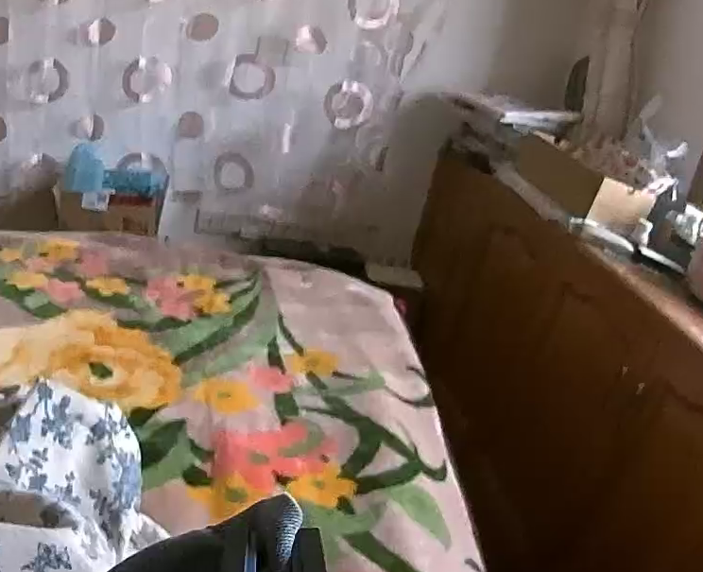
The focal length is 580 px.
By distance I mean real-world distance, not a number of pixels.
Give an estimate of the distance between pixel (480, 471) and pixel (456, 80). 1182 millimetres
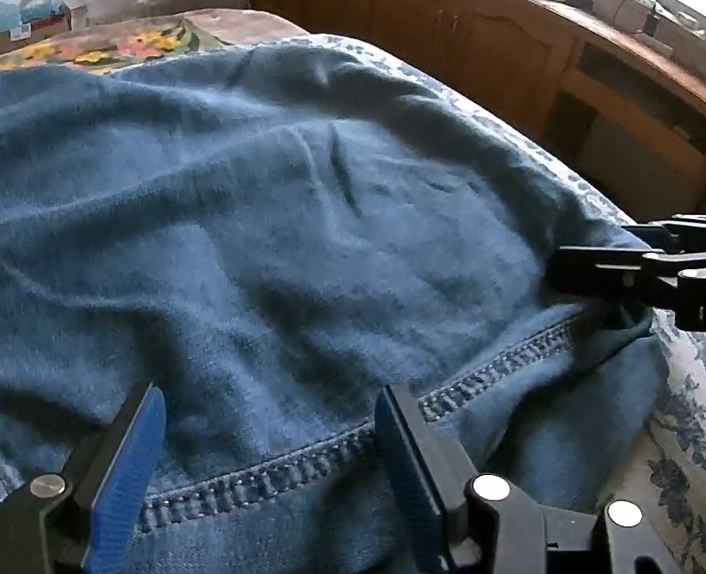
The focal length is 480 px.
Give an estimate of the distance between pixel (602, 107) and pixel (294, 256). 1232 millimetres
